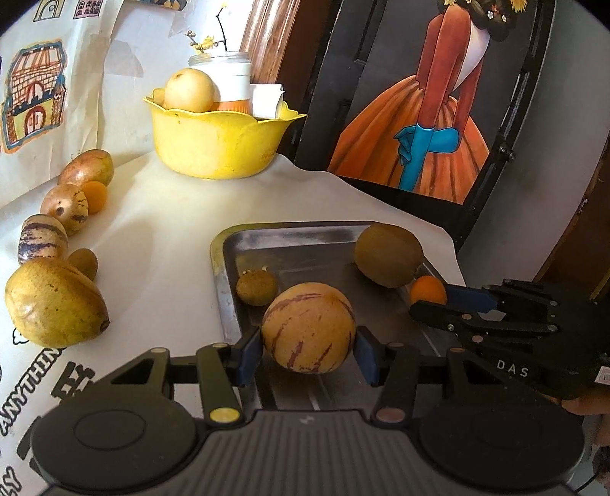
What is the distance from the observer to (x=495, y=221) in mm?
1145

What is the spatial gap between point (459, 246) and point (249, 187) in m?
1.09

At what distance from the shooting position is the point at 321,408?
0.15 m

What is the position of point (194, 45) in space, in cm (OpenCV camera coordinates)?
(-15.4, -29.9, 27.8)

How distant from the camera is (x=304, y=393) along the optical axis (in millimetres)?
155

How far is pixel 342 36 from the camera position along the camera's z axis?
18.94 inches

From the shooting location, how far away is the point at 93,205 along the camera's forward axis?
0.22 metres

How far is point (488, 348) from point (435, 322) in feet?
0.19

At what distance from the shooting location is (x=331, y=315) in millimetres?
135

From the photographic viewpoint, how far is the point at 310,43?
17.06 inches

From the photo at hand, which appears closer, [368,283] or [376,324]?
[376,324]

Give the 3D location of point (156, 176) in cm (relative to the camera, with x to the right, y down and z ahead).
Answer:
(-19.0, -11.1, 30.8)

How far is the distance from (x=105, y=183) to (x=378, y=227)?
0.29 m

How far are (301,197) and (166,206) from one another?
0.17 metres

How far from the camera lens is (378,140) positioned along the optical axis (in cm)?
69.4

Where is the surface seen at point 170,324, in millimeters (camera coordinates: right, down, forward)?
(-89, 39, 167)

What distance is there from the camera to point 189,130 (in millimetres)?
257

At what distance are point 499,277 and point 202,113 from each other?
1.27m

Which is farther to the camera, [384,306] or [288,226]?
[288,226]

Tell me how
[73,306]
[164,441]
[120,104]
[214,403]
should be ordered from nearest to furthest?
[164,441] → [214,403] → [73,306] → [120,104]

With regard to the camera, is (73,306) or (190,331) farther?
(190,331)

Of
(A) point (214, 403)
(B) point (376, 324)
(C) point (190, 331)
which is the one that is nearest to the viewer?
(A) point (214, 403)

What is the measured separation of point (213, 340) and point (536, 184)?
1337 millimetres
